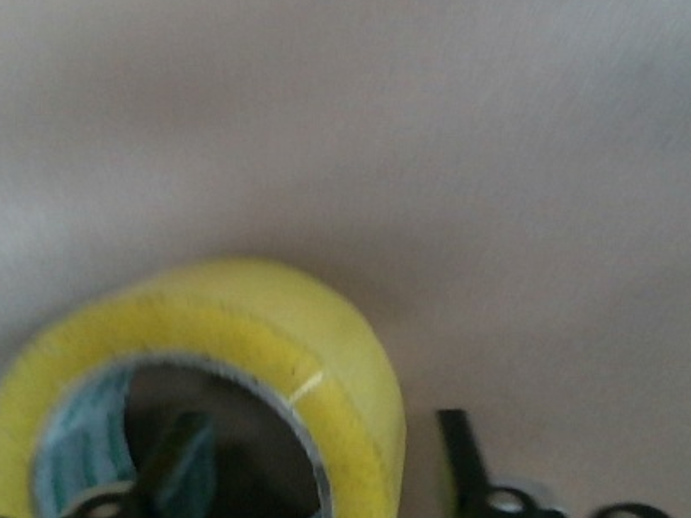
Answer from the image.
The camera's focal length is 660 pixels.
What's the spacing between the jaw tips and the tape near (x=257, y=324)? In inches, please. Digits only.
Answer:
1.5
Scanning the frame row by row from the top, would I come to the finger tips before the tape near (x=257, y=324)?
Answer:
no
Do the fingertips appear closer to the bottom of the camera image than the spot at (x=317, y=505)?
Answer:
no
